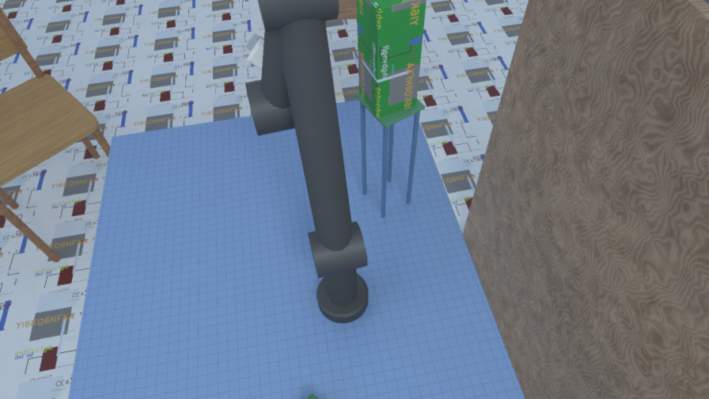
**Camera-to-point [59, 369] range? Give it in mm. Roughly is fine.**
1602mm

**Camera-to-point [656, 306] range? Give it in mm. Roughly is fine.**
825mm

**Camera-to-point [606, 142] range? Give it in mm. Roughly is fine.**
886mm

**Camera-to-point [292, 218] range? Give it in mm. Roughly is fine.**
992mm

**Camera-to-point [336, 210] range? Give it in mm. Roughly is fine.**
650mm

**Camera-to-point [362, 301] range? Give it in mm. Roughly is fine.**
839mm

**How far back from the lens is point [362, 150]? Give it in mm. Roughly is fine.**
909mm

